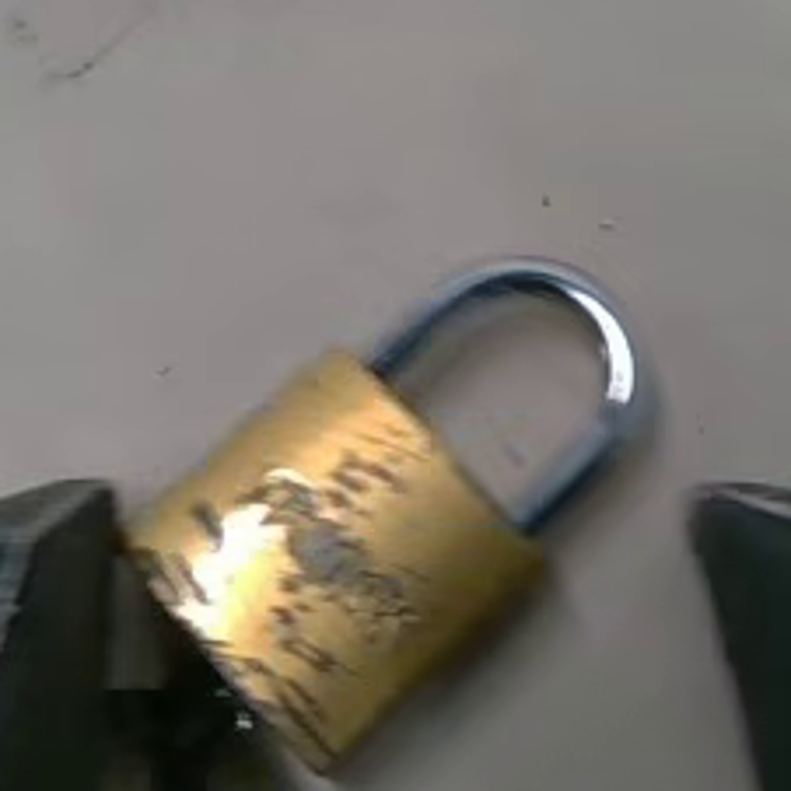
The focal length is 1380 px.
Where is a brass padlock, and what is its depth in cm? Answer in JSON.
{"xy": [330, 554], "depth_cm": 9.7}
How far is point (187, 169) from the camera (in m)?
0.116
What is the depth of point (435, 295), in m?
0.110
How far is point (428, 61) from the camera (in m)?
0.116
